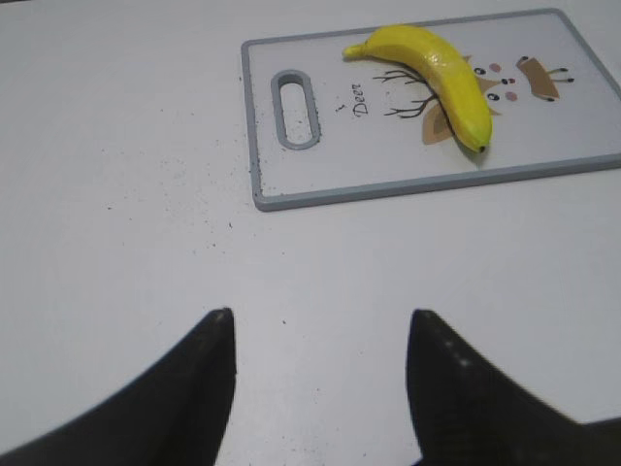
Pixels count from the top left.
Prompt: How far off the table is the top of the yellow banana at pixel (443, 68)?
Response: Its top is 38 mm up.

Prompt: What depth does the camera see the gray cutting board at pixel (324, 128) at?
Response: The camera is 444 mm from the gray cutting board at pixel (324, 128).

